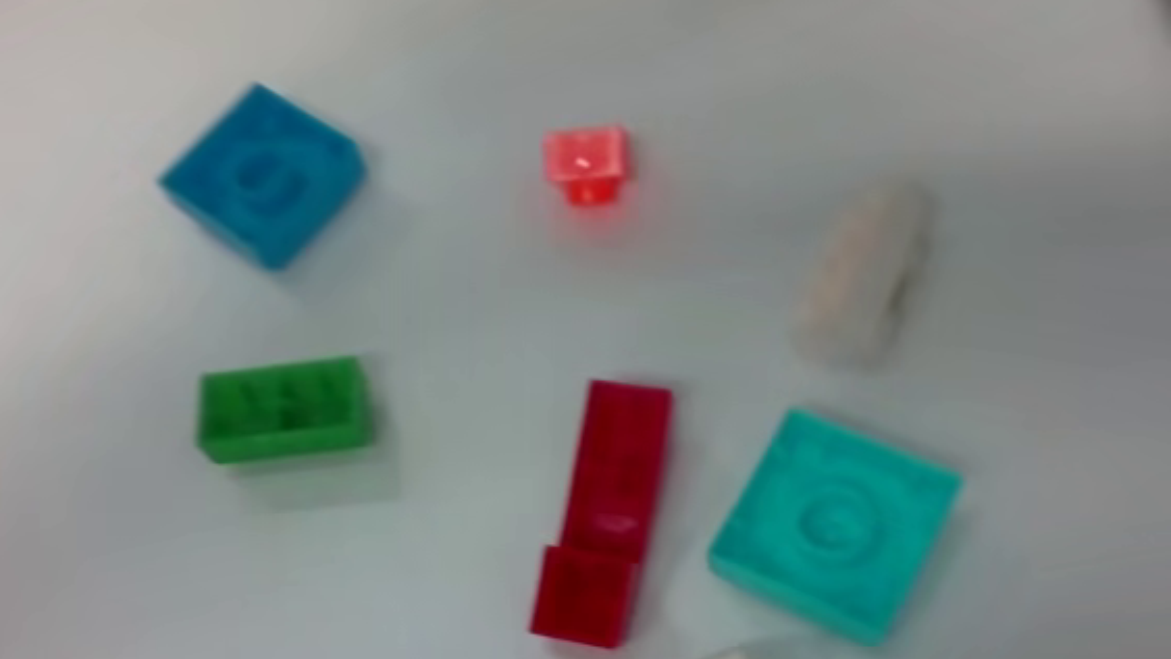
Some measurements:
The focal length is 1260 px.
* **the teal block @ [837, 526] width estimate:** 1.3 inches
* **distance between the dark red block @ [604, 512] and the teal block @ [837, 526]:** 1.6 inches
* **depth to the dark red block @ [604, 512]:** 8.8 inches
